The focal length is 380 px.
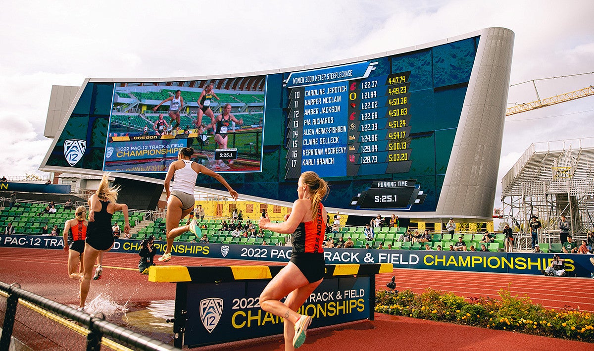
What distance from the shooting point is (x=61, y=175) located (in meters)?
54.7

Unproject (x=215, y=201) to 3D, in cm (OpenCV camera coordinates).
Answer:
(-1364, 440, 6366)

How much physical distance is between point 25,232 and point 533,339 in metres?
31.7

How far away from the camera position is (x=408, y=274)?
1515cm

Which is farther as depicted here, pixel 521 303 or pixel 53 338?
pixel 521 303

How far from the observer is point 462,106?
797 inches

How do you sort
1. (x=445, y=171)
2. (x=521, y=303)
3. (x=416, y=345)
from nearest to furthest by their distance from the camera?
(x=416, y=345) → (x=521, y=303) → (x=445, y=171)

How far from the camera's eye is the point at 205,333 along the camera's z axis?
483 centimetres

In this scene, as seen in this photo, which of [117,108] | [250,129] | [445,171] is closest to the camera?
[445,171]

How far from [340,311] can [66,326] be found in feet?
15.8

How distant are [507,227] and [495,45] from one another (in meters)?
9.96

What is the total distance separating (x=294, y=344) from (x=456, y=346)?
10.1ft

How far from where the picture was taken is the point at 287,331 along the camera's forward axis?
3.70 m

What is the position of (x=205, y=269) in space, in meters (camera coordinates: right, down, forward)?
(-1.17, 1.20, 4.85)

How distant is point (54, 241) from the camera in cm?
2531

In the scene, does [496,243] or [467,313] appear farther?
[496,243]

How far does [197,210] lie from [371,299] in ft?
81.9

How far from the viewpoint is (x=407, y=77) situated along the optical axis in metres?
21.9

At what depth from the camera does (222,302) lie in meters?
5.09

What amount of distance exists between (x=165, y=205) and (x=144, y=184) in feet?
80.0

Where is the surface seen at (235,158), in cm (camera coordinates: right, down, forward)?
(-422, -120, 2623)

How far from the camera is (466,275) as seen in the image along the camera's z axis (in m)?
14.4

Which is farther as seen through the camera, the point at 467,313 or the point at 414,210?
the point at 414,210
